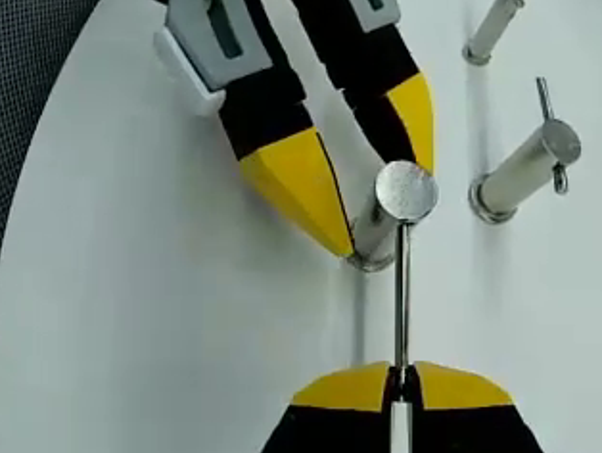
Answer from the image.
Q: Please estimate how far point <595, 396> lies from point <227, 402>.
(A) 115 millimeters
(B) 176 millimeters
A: B
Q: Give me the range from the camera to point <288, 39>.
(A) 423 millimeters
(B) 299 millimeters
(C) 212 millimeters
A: C
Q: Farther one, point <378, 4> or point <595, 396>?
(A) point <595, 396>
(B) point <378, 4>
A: A
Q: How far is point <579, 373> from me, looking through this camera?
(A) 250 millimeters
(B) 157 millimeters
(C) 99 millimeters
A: B
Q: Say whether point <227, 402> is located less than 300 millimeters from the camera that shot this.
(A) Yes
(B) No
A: A
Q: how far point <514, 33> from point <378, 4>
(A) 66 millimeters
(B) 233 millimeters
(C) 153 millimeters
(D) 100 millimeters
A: C
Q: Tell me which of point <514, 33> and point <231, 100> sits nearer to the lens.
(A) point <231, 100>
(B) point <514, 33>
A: A
